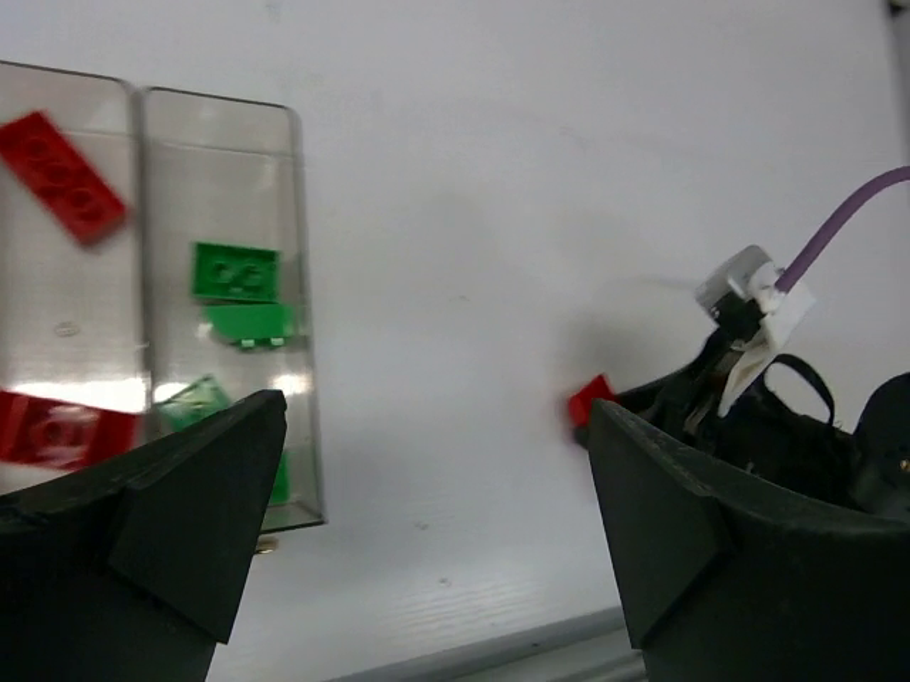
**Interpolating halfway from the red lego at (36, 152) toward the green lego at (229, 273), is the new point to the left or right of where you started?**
right

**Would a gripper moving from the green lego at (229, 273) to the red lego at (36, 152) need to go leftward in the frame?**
yes

